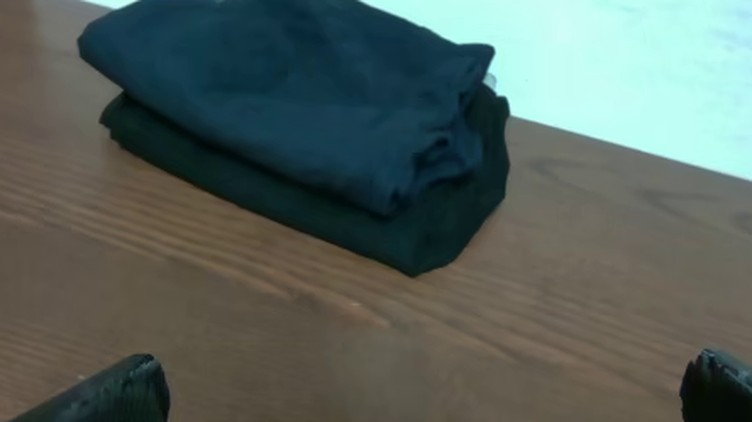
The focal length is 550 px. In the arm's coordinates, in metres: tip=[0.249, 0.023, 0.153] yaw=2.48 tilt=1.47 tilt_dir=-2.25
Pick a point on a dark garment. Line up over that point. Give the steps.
Dark garment: at (309, 78)
Where the gripper would land: below the image
Error right in the image ≈ -0.074 m
Error up in the image ≈ 0.356 m
Image right, in the arm's axes = (cos(yaw), sin(yaw)) = (cos(2.48), sin(2.48)) = (-0.789, 0.614)
Image up, in the arm's axes = (-sin(yaw), cos(yaw)) = (-0.614, -0.789)
Move = error right × image right + error up × image up = -0.074 × (-0.789, 0.614) + 0.356 × (-0.614, -0.789) = (-0.160, -0.326) m
Target = tip + move = (0.249, 0.023) + (-0.160, -0.326) = (0.089, -0.303) m
Distance to move = √((-0.160)² + (-0.326)²) = 0.363 m
Lined up before moving (within 0.02 m)? 0.363 ≥ 0.02, so no
